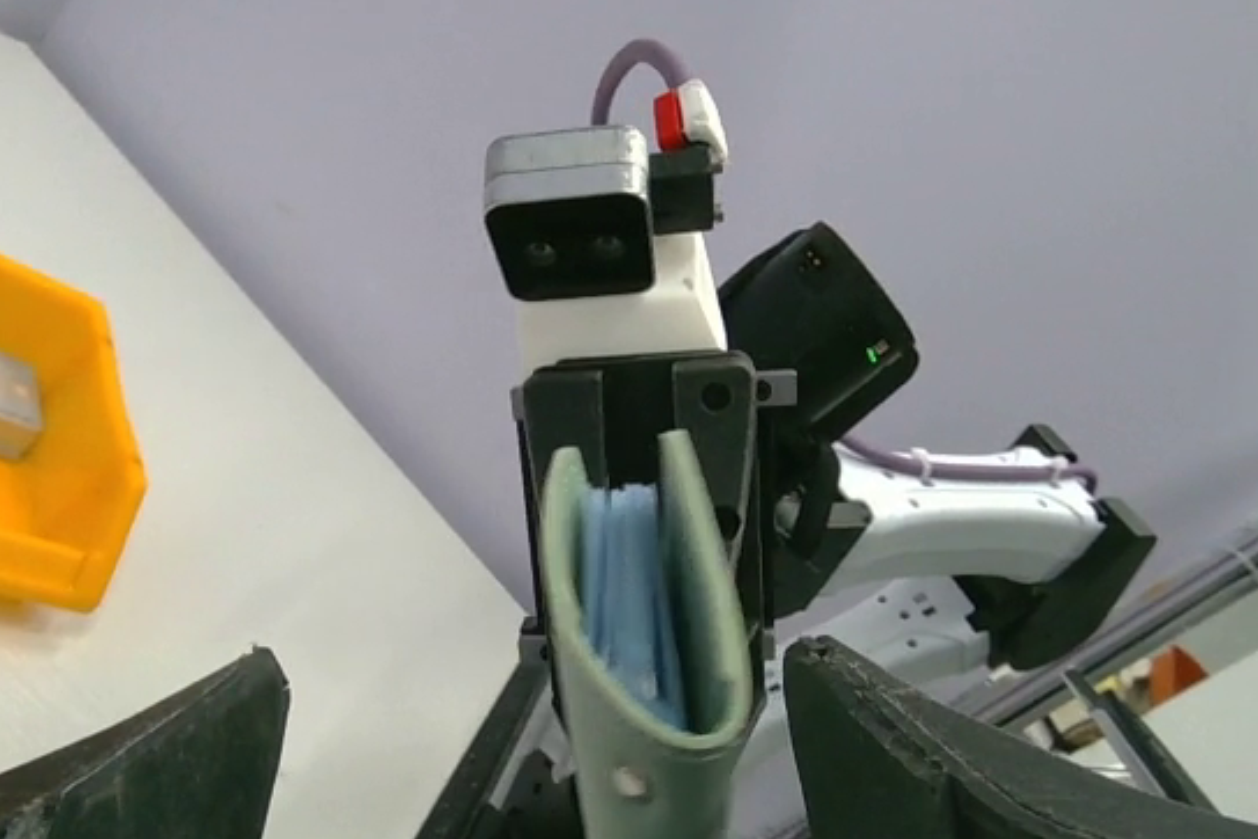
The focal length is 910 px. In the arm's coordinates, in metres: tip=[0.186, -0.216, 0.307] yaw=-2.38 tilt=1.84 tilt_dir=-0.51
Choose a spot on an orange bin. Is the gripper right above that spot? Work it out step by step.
Orange bin: pixel (31, 545)
Spot straight below the gripper: (537, 658)
Error right in the image: about -0.091 m
Error up in the image: about 0.238 m
Image right, in the arm's axes = (cos(yaw), sin(yaw)) = (cos(-2.38), sin(-2.38)) = (-0.724, -0.690)
Image up, in the arm's axes = (-sin(yaw), cos(yaw)) = (0.690, -0.724)
Move = error right * image right + error up * image up = -0.091 * (-0.724, -0.690) + 0.238 * (0.690, -0.724) = (0.230, -0.110) m
Goal = tip + move = (0.186, -0.216) + (0.230, -0.110) = (0.416, -0.326) m
Distance to move = sqrt(0.230^2 + (-0.110)^2) = 0.255 m
Lined up (within 0.02 m)? 0.255 >= 0.02, so no
